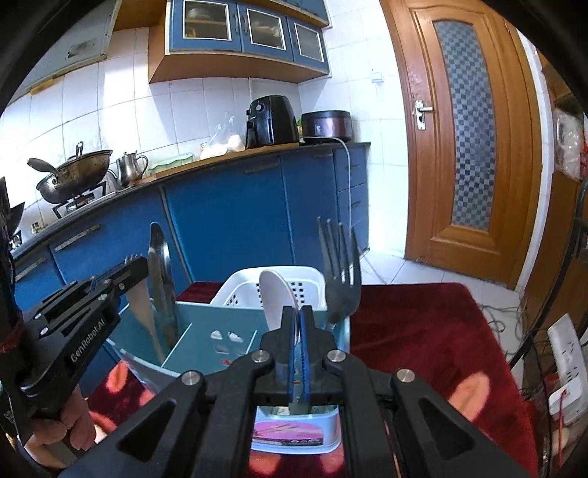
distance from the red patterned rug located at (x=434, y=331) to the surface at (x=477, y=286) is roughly 122.2 centimetres
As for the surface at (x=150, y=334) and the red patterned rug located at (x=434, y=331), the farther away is the red patterned rug located at (x=434, y=331).
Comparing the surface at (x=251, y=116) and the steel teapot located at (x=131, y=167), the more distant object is the surface at (x=251, y=116).
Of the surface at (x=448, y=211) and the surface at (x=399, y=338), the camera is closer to the surface at (x=399, y=338).
